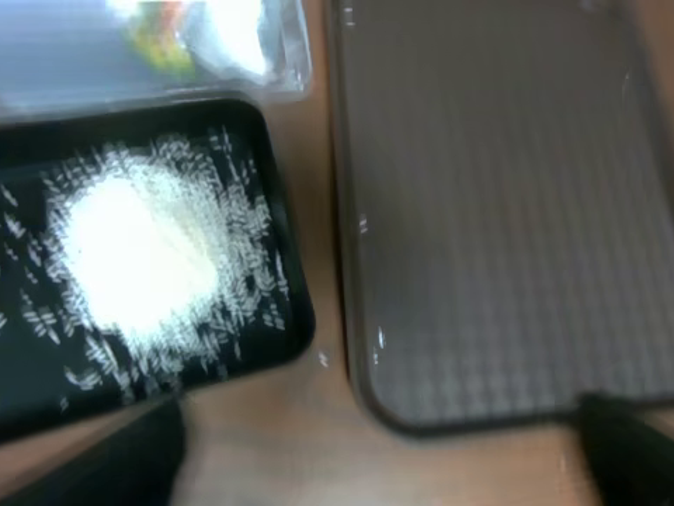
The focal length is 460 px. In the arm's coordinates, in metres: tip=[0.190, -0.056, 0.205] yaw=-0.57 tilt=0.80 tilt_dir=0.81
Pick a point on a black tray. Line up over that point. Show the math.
Black tray: at (7, 366)
Spot straight below the gripper: (312, 408)
Error right in the picture ≈ -0.185 m
Error up in the picture ≈ 0.023 m
Picture right, in the arm's axes = (cos(yaw), sin(yaw)) = (cos(-0.57), sin(-0.57)) = (0.842, -0.540)
Picture up, in the arm's axes = (-sin(yaw), cos(yaw)) = (0.540, 0.842)
Move = error right * picture right + error up * picture up = -0.185 * (0.842, -0.540) + 0.023 * (0.540, 0.842) = (-0.143, 0.119) m
Target = tip + move = (0.190, -0.056) + (-0.143, 0.119) = (0.047, 0.063) m
Distance to move = sqrt((-0.143)^2 + 0.119^2) = 0.186 m
Already lined up (within 0.02 m)? 0.186 >= 0.02, so no
